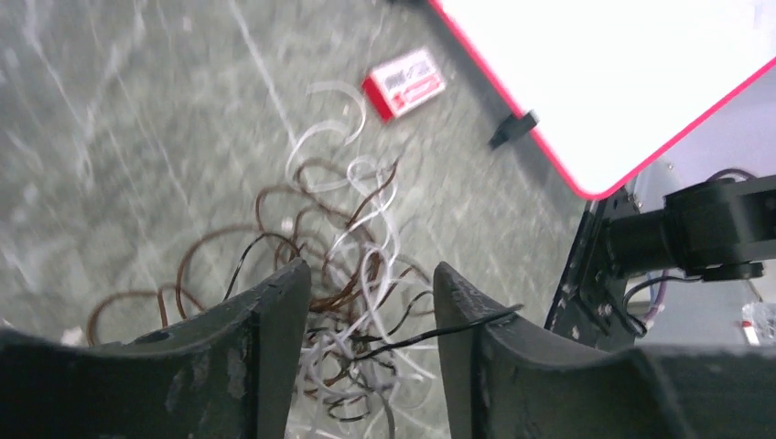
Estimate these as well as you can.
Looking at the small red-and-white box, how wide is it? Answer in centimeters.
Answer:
Roughly 3.9cm
